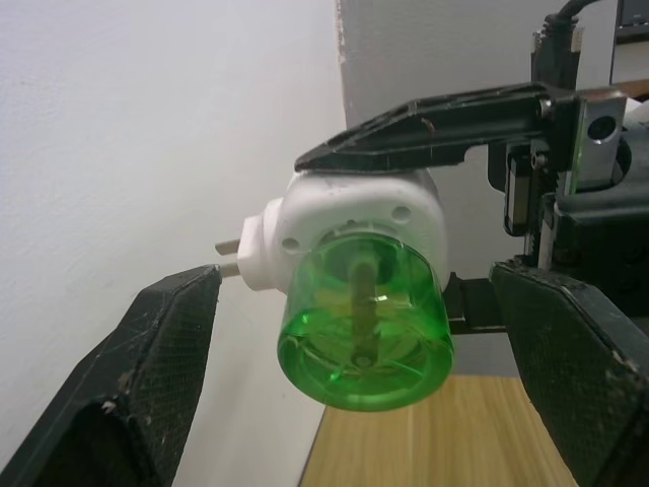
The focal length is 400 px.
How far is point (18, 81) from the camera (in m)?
0.130
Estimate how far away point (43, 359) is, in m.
0.137
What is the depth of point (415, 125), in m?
0.105
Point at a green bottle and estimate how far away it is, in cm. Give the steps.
Location: (366, 345)
Edges: (365, 232), (365, 410)
Apparent span = 410 - 232 = 178 px
Physical span ≈ 4.4 cm
Depth = focal length * physical span / apparent span = 400 * 4.4 / 178 = 9.9 cm
